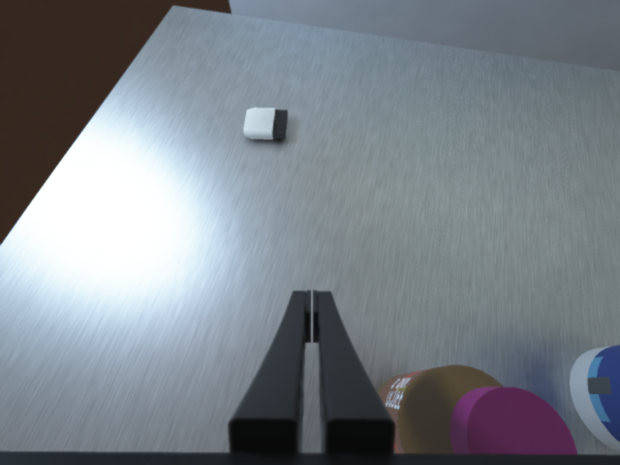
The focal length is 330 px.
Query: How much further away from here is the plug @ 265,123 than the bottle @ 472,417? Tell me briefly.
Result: Depth difference is 19.2 centimetres.
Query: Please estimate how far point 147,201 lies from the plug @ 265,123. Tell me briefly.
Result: My estimate is 11.8 centimetres.
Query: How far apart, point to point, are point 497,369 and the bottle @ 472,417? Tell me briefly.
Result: Around 13.9 centimetres.
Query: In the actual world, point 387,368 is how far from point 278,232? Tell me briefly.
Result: Close to 12.2 centimetres.
